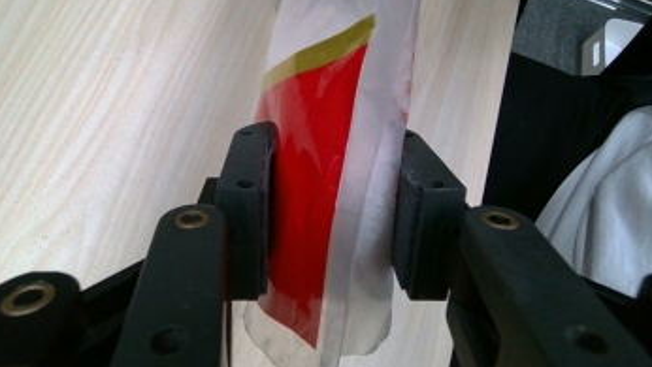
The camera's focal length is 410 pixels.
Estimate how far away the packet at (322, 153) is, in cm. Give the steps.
Actual size ≈ 2.8 cm
Edges: (278, 149), (398, 161)
Apparent size = √((398 - 278)² + (161 - 149)²) = 121 px
Distance from the camera = focal length · actual size / apparent size = 410 · 2.8 / 121 = 9.5 cm
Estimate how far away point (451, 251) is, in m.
0.081
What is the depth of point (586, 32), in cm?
114.4
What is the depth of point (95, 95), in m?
0.273
